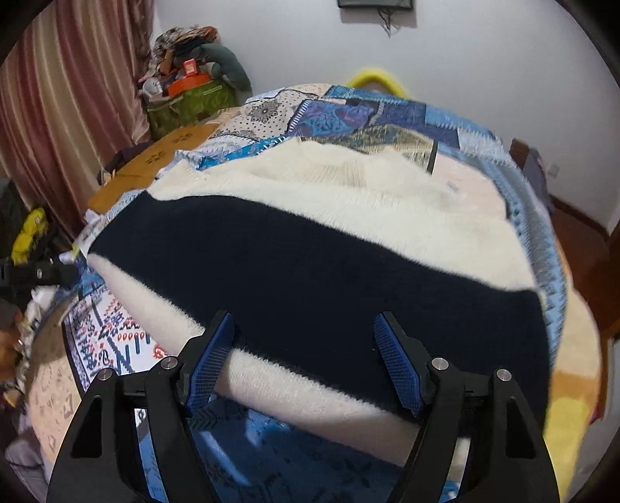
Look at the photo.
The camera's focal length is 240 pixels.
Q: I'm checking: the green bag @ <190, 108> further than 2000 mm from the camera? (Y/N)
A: N
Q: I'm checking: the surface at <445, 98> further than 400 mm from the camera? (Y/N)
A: Y
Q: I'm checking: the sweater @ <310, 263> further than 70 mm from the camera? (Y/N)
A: Y
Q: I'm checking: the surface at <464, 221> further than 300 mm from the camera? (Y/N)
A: N
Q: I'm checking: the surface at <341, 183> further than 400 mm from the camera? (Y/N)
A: N
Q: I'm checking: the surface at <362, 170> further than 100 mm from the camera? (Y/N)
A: Y
